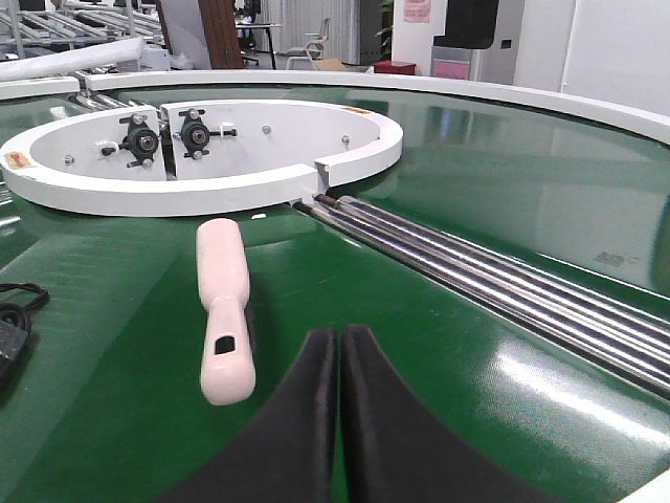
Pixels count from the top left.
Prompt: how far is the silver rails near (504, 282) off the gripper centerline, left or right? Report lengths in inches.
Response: Right 6.3 in.

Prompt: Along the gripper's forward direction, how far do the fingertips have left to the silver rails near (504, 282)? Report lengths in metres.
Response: 0.341 m.

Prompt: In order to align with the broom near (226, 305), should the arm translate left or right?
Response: Left.

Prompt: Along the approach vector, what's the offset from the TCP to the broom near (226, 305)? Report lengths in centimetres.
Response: 19.5 cm.

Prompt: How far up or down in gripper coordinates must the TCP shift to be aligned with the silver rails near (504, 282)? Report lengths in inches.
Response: Down 5.9 in.

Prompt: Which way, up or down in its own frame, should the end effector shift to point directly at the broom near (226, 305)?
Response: Down.

